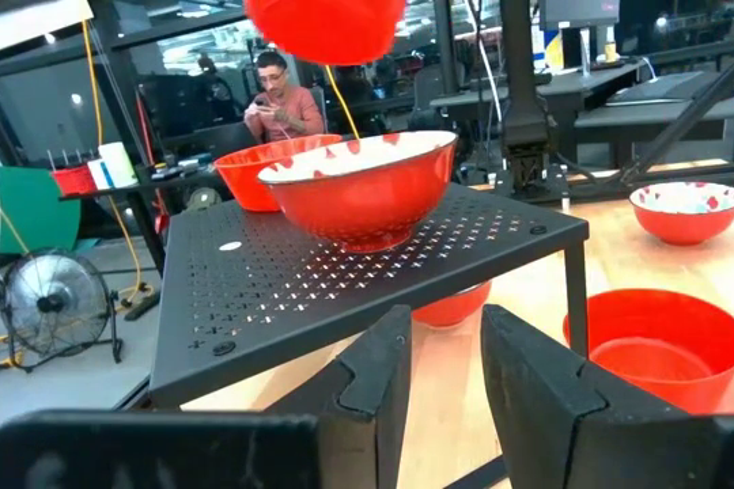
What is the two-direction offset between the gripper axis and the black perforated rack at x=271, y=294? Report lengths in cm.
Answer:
left by 8.3 cm, down by 4.7 cm
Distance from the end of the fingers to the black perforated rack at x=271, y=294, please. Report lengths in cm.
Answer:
14.8 cm
